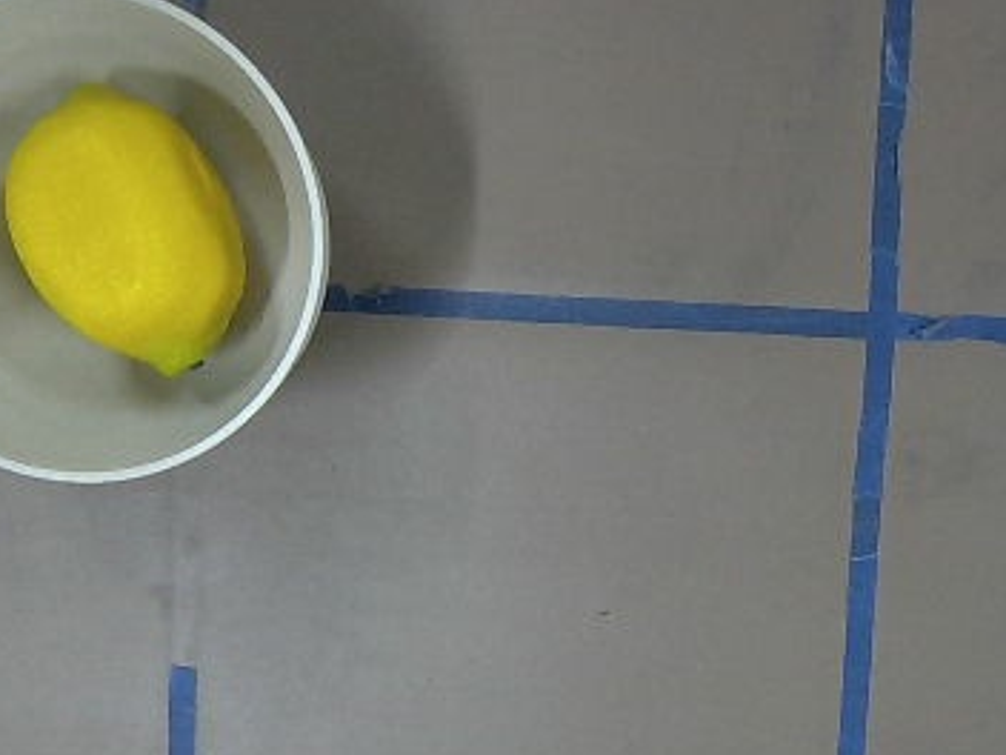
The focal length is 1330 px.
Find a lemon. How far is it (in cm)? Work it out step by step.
Pixel: (130, 247)
Edges: (52, 307), (204, 155)
Size in pixels = sqrt((204 - 52)^2 + (307 - 155)^2) = 215 px
Physical size: about 6.8 cm
Depth = focal length * physical size / size in pixels = 1330 * 6.8 / 215 = 42.1 cm
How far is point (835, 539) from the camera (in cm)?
48.2
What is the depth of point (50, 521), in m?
0.48
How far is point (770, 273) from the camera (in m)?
0.47
